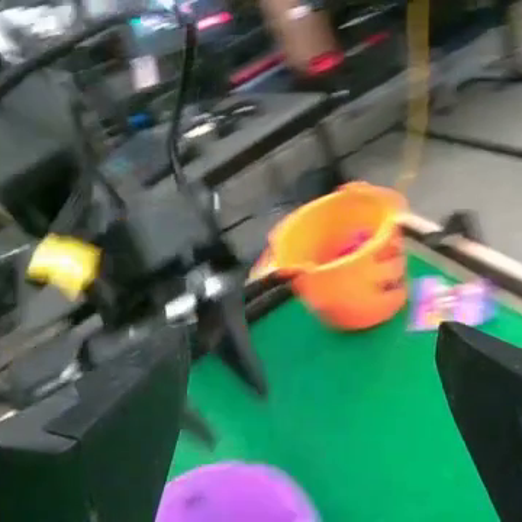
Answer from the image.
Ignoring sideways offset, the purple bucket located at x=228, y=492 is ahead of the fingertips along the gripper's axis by 18.6 cm.
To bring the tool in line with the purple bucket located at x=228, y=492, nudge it left.
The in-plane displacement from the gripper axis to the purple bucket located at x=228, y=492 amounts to 5.0 cm left and 24.4 cm down.
